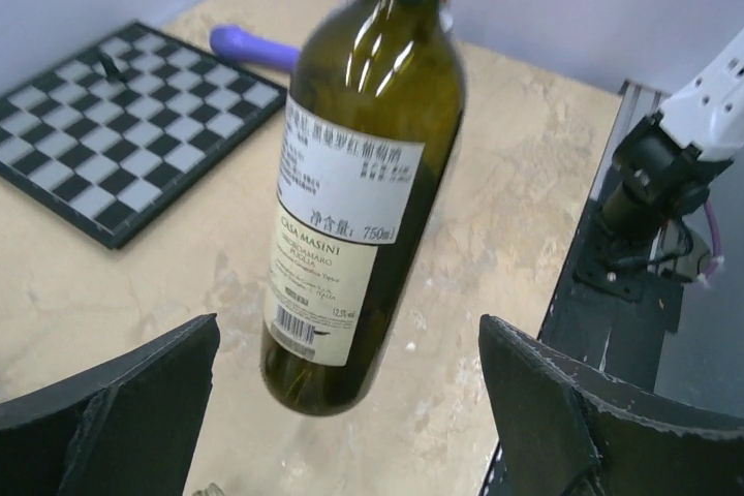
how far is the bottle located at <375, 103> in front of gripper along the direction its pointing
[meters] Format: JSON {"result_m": 0.064}
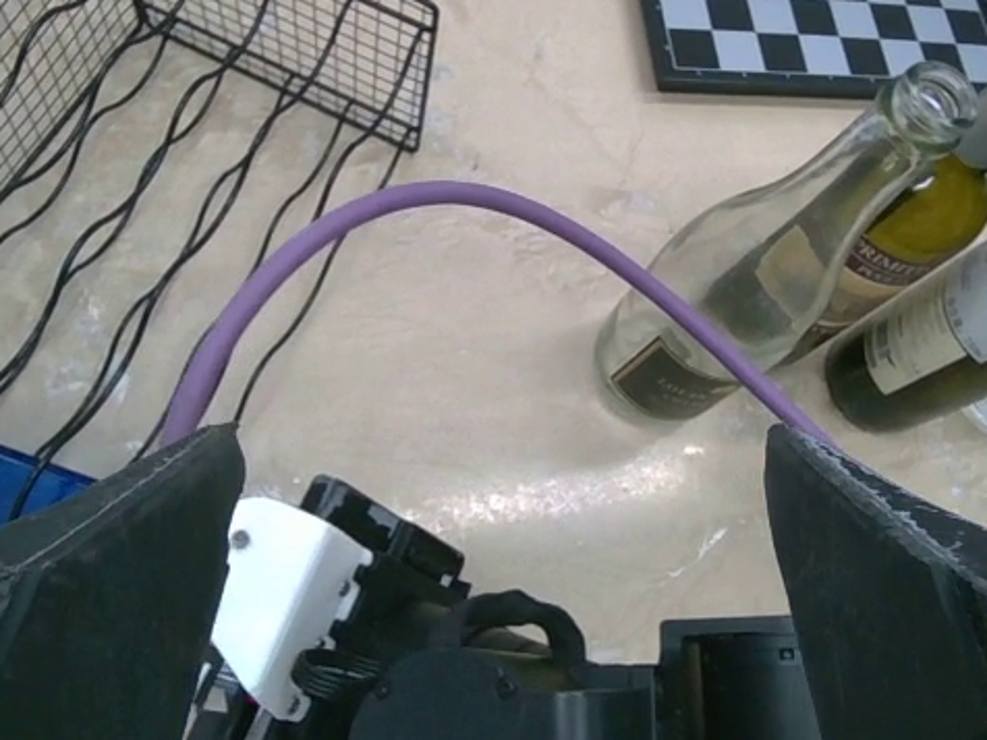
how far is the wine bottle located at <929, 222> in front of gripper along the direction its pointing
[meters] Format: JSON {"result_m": 0.219}
